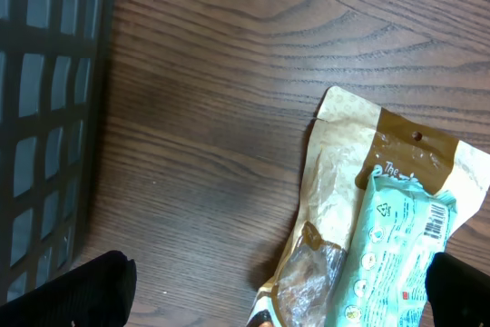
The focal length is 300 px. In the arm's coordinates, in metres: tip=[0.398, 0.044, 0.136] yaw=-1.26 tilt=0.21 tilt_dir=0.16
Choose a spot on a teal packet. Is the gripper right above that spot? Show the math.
Teal packet: pixel (407, 217)
Where the gripper would land: (264, 162)
Offset right in the image ≈ 0.100 m
Offset up in the image ≈ -0.029 m
Image right, in the arm's axes = (cos(yaw), sin(yaw)) = (cos(-1.26), sin(-1.26)) = (0.306, -0.952)
Image up, in the arm's axes = (-sin(yaw), cos(yaw)) = (0.952, 0.306)
Move = offset right · image right + offset up · image up = 0.100 · (0.306, -0.952) + (-0.029) · (0.952, 0.306) = (0.003, -0.104) m
Goal = tip + move = (0.398, 0.044) + (0.003, -0.104) = (0.401, -0.060) m
Distance to move = √(0.003² + (-0.104)²) = 0.104 m
Lined up (within 0.02 m)? 0.104 ≥ 0.02, so no
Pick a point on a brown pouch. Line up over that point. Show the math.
Brown pouch: pixel (365, 140)
Where the gripper would land: (264, 162)
Offset right in the image ≈ 0.073 m
Offset up in the image ≈ 0.021 m
Image right, in the arm's axes = (cos(yaw), sin(yaw)) = (cos(-1.26), sin(-1.26)) = (0.306, -0.952)
Image up, in the arm's axes = (-sin(yaw), cos(yaw)) = (0.952, 0.306)
Move = offset right · image right + offset up · image up = 0.073 · (0.306, -0.952) + 0.021 · (0.952, 0.306) = (0.042, -0.063) m
Goal = tip + move = (0.398, 0.044) + (0.042, -0.063) = (0.440, -0.019) m
Distance to move = √(0.042² + (-0.063)²) = 0.076 m
Lined up already (within 0.02 m)? 0.076 ≥ 0.02, so no
